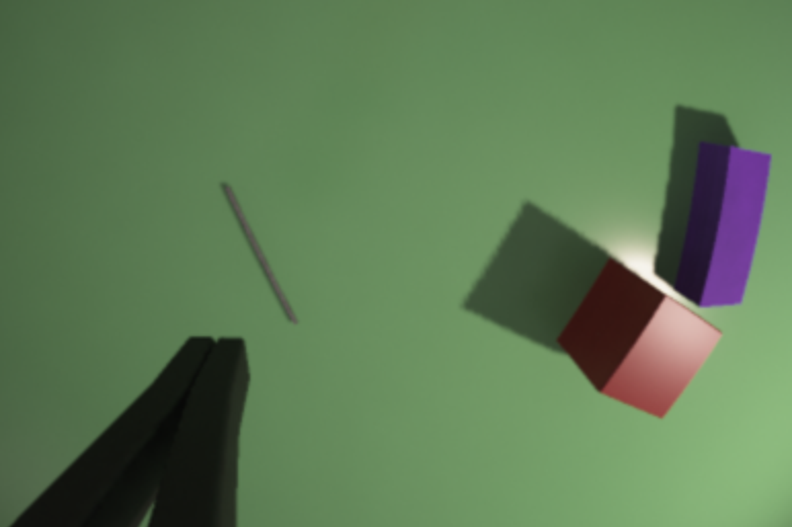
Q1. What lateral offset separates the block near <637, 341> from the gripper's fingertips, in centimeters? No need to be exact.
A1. 15 to the right

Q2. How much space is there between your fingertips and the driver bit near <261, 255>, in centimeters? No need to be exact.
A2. 10

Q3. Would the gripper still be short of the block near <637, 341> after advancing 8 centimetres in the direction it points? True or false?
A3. False

